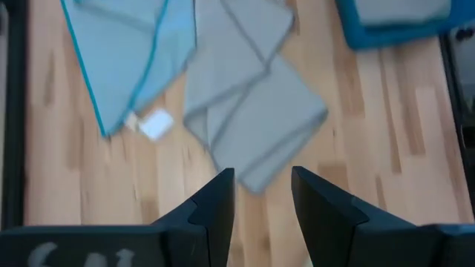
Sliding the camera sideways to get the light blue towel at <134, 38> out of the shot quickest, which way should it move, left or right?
right

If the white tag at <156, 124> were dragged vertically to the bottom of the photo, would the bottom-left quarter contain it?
yes

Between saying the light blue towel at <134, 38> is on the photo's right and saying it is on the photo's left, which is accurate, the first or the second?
the second

